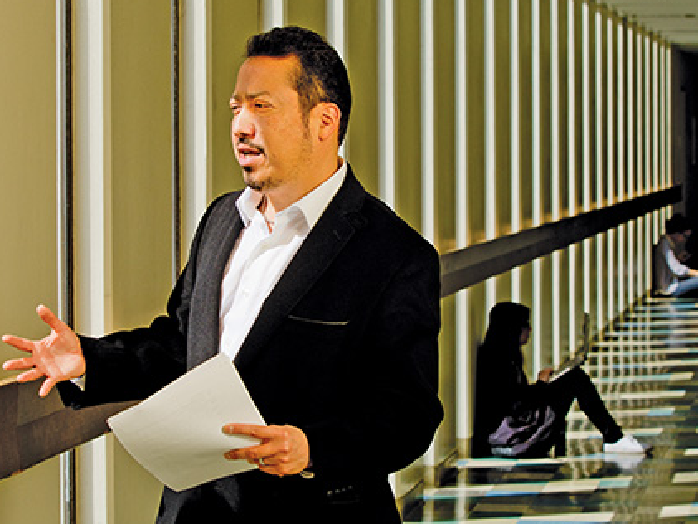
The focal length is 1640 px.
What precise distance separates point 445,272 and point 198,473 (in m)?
5.96

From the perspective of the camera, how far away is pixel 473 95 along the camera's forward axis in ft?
32.6

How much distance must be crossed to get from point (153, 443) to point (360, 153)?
16.0 ft

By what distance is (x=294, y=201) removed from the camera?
9.38 ft

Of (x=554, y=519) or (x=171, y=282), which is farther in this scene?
(x=554, y=519)

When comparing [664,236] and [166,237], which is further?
[664,236]

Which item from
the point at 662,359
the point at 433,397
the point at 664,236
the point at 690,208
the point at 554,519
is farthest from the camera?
the point at 690,208

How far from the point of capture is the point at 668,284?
2072 cm

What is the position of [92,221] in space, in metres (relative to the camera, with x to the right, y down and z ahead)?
(-0.73, -0.11, 4.64)

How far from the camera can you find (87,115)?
458cm

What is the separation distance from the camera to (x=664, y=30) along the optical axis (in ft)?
63.7

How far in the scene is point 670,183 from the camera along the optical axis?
23615 millimetres

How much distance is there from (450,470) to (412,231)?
6308mm

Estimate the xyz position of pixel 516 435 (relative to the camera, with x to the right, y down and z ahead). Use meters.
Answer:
(0.94, 0.97, 9.28)

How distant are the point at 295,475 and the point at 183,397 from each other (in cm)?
28

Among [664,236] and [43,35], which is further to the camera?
[664,236]

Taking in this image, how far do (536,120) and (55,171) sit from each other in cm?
854

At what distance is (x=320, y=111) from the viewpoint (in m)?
2.83

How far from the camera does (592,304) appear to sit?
1562cm

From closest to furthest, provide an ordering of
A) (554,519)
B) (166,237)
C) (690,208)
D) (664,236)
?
1. (166,237)
2. (554,519)
3. (664,236)
4. (690,208)

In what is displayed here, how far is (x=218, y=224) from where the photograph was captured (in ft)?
9.85

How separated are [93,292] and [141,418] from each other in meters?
2.17

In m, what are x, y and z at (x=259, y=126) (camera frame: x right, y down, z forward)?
(-0.15, -0.23, 2.78)
